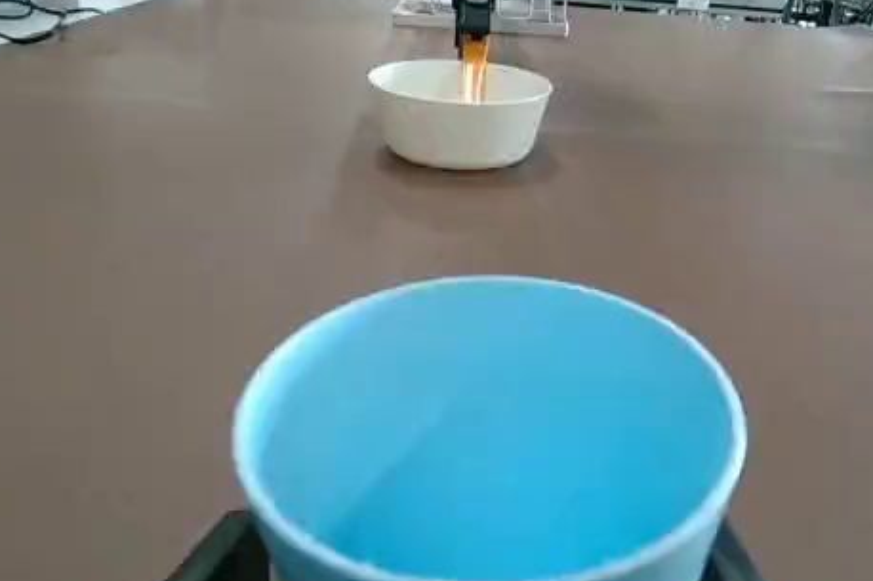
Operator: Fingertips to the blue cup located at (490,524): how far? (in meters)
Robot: The distance separating the blue cup located at (490,524) from the fingertips is 0.002 m.
